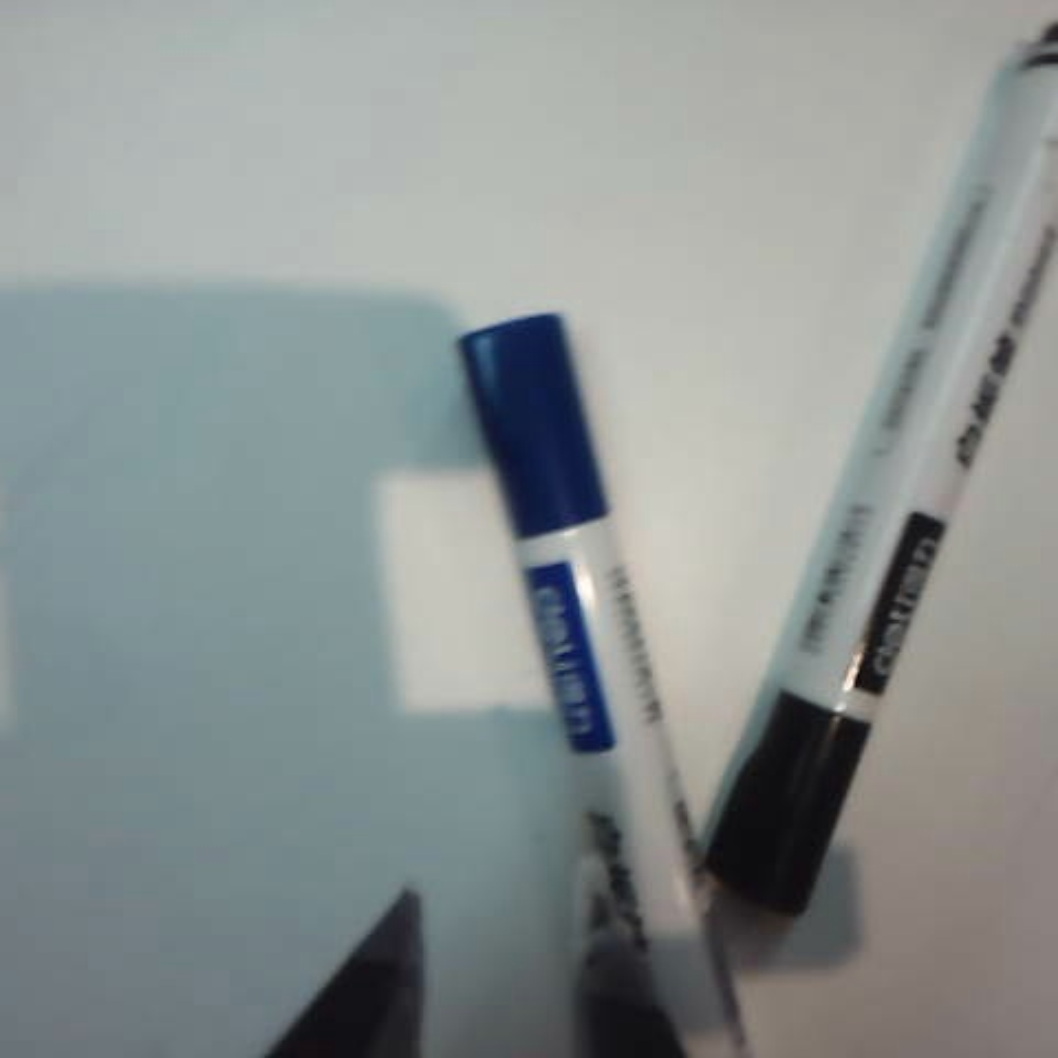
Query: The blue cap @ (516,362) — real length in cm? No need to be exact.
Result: Approx. 3 cm.
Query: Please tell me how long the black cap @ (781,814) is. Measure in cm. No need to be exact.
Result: Approx. 3 cm.
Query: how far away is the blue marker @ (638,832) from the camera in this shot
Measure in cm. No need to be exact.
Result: Approx. 15 cm.
